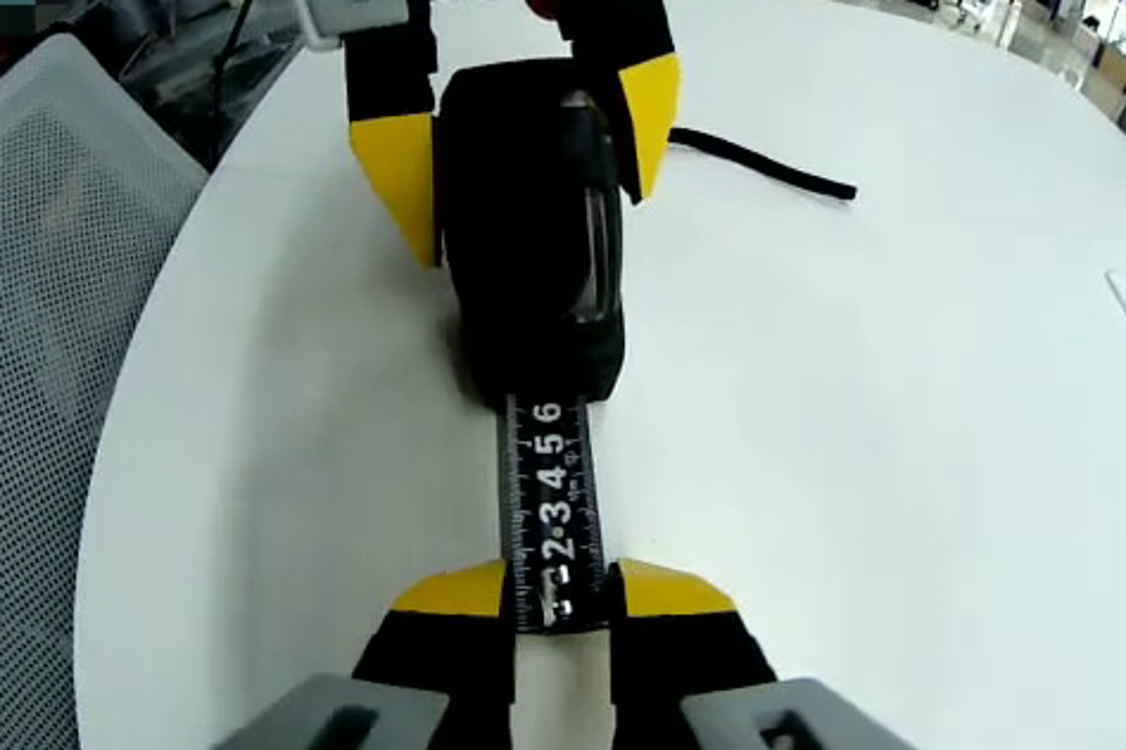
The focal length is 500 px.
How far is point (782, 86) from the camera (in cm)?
28.5
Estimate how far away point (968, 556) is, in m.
0.115
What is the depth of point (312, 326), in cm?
17.7
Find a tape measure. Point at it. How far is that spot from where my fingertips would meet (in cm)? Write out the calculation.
Where the fingertips would meet: at (584, 556), depth ≈ 12.5 cm
Tape measure: at (547, 482), depth ≈ 12.6 cm
Forward = object depth - fingertip depth = 12.6 - 12.5 = 0.1 cm
Right of the fingertips ≈ -1.0 cm
Down from the fingertips ≈ -2.2 cm
Distance = √(forward² + right² + down²) = √(0.1² + (-1.0)² + (-2.2)²) = 2.4 cm
